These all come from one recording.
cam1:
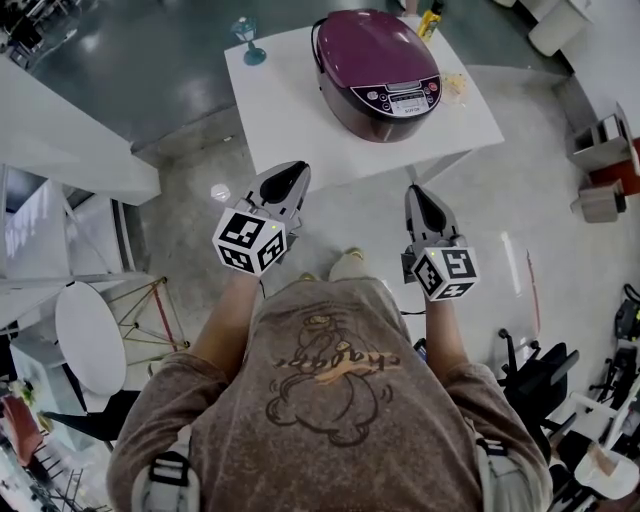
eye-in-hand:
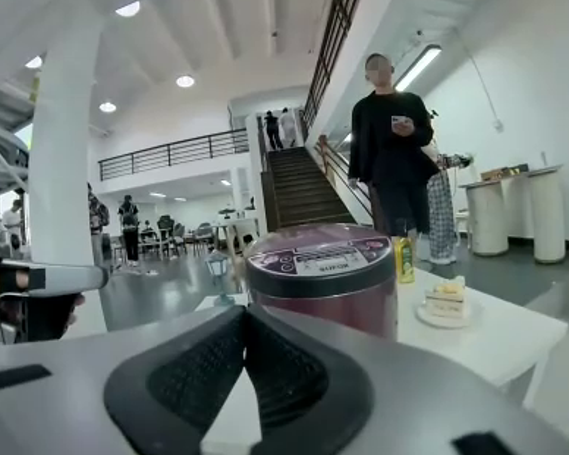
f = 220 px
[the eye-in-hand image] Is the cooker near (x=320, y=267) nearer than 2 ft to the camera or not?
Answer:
yes
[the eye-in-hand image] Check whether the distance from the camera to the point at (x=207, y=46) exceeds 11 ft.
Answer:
yes
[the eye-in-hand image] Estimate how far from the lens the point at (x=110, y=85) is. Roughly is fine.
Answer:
approx. 17 ft
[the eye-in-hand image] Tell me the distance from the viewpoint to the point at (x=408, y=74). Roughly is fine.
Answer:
approx. 7 ft
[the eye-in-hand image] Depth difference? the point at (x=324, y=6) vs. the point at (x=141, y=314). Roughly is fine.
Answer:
approx. 8 ft
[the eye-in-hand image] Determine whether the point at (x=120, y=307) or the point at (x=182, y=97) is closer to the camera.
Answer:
the point at (x=120, y=307)
